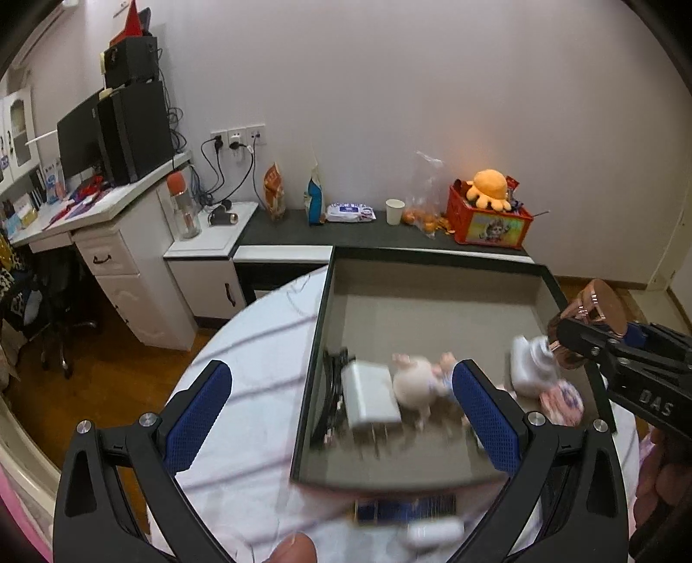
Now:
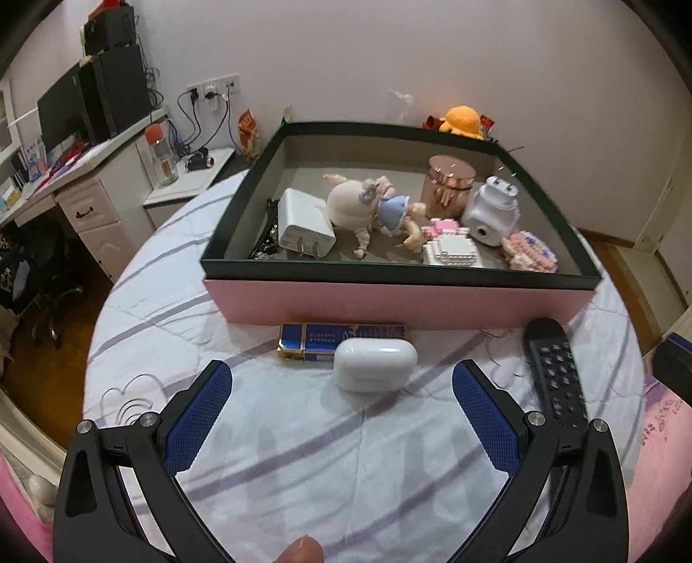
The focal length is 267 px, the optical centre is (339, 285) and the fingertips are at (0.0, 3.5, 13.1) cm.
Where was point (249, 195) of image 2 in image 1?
[315, 362]
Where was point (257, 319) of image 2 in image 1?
[331, 493]
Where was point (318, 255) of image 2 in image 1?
[385, 433]
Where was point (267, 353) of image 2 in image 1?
[341, 517]
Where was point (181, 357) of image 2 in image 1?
[260, 519]
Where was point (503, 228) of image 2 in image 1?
[542, 383]
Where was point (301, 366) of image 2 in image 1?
[370, 528]
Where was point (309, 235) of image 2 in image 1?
[379, 422]
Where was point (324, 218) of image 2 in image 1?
[390, 396]
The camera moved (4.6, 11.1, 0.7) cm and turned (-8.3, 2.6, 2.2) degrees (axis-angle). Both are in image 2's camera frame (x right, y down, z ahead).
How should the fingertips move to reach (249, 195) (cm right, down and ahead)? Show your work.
In image 1: (315, 362)
Lens distortion: too large to triangulate
Depth ≈ 19.9 cm
Right of the camera ≈ -7.3 cm
Down from the camera ≈ -7.3 cm
From the fingertips = (right, down, depth) - fingertips = (-7.3, -7.3, 19.9) - (0.0, 3.5, 13.1) = (-7.3, -10.8, 6.8) cm
Between the fingers? no
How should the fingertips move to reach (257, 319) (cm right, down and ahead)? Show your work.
In image 1: (331, 493)
Lens distortion: too large to triangulate
Depth ≈ 16.9 cm
Right of the camera ≈ -5.4 cm
Down from the camera ≈ 2.2 cm
From the fingertips = (right, down, depth) - fingertips = (-5.4, 2.2, 16.9) - (0.0, 3.5, 13.1) = (-5.4, -1.3, 3.8) cm
Between the fingers? no
